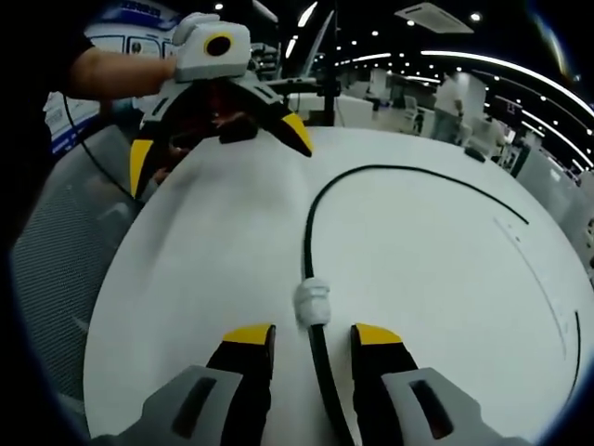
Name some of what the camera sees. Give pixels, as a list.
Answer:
- cable (311,219)

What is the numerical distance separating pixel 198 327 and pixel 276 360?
0.199ft

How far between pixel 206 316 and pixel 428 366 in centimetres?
16.3

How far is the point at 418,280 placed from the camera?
5.76 inches

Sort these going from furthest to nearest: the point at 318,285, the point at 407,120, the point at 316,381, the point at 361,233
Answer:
the point at 407,120 → the point at 361,233 → the point at 318,285 → the point at 316,381

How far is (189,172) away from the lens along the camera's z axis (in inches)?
11.87

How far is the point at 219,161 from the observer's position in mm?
330

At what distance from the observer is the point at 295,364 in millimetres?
101

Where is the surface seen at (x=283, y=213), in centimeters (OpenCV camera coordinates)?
(-2.2, -1.9, 21.1)

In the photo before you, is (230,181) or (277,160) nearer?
(230,181)

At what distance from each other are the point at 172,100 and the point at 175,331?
196mm

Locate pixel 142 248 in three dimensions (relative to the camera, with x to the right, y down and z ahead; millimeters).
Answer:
(-182, 20, 165)

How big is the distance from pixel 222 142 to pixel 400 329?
1.628 ft

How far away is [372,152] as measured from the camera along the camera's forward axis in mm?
366

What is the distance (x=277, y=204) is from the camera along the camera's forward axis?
222 millimetres

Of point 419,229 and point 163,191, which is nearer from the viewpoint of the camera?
point 419,229

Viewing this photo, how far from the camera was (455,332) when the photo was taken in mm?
106

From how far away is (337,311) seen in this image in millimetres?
129
